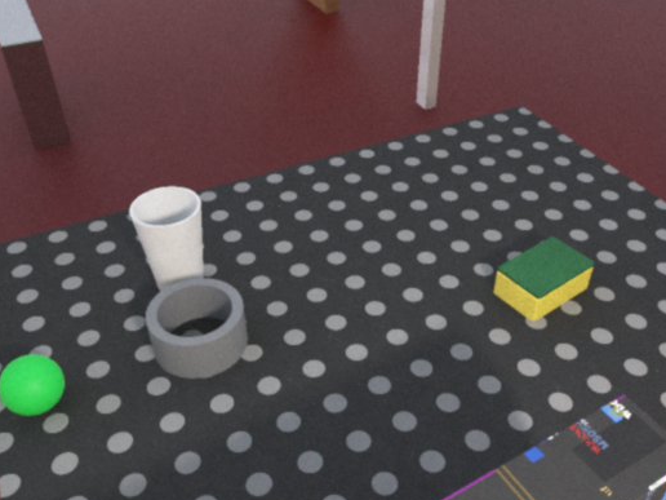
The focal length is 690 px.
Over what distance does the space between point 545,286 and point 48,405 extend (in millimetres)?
512

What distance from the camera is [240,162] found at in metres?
2.508

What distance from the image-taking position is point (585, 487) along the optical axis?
0.371m

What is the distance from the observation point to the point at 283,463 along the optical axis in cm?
61.8

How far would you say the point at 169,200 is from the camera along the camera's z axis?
77.4 centimetres

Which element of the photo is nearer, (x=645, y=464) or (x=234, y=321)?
(x=645, y=464)

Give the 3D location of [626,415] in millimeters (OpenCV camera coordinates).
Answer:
(176, 99, 408)

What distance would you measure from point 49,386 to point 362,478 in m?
0.298

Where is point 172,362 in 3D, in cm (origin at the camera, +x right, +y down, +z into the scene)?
(-16.0, 11.2, 68.7)

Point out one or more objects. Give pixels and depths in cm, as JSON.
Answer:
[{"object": "ball", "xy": [31, 385], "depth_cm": 63.0}, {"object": "cup", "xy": [174, 240], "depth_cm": 72.8}, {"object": "sponge", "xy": [542, 278], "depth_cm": 74.6}]

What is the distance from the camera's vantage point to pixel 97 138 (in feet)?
8.681

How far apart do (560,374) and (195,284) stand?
0.389 metres

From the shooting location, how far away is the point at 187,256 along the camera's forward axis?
2.465 ft

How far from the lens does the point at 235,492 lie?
0.596 m

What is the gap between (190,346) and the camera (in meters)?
0.667

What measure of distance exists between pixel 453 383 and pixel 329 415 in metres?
0.130
